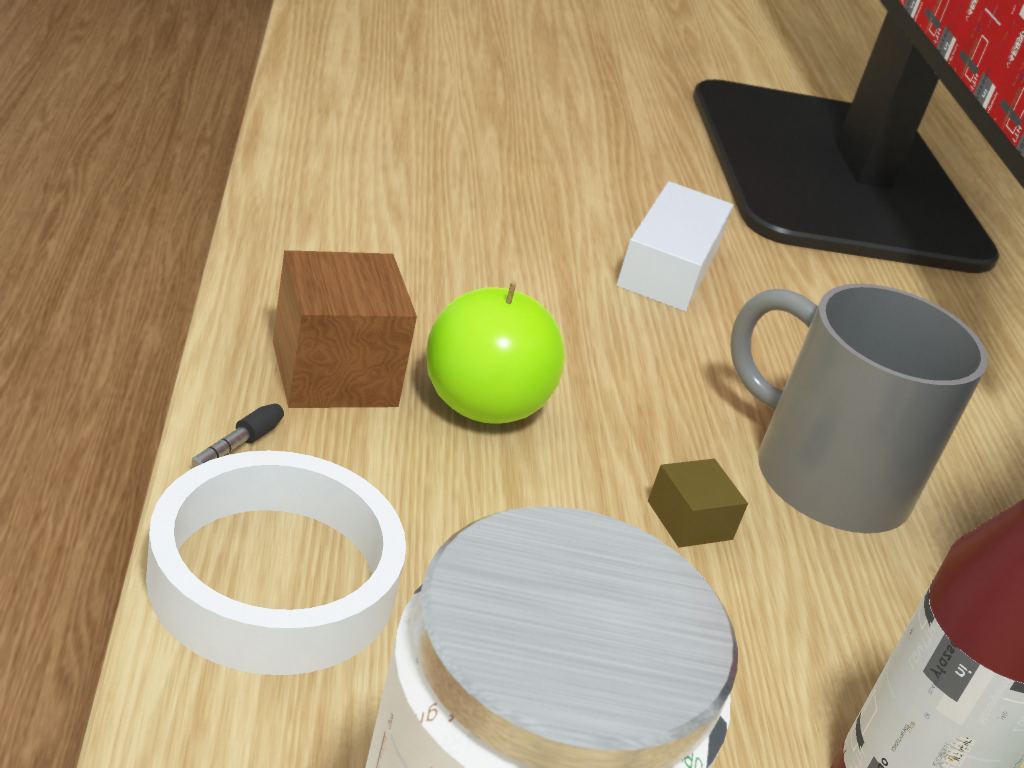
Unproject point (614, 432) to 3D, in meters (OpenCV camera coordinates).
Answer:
(0.048, 0.023, 0.625)

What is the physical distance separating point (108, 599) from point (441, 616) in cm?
134.0

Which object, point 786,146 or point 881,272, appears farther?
point 786,146

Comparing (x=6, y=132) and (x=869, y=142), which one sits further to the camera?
(x=6, y=132)

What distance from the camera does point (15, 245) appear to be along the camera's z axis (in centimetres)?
210.5

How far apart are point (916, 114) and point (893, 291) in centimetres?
28.9

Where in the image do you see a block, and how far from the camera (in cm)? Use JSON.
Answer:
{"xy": [674, 246], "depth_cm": 71.7}

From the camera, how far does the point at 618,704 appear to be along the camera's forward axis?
12.49 inches

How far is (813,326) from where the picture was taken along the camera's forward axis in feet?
1.93

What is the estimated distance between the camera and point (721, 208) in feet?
2.51

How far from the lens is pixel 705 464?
1.915 feet

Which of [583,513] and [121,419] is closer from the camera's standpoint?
[583,513]

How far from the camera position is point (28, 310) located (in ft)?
6.50

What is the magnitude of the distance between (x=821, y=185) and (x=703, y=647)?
0.58 meters

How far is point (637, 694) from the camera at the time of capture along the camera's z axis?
32.1 centimetres

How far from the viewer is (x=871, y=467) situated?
1.905ft

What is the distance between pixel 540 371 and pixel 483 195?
9.03 inches

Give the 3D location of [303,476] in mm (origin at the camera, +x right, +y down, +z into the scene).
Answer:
(-81, 36, 525)
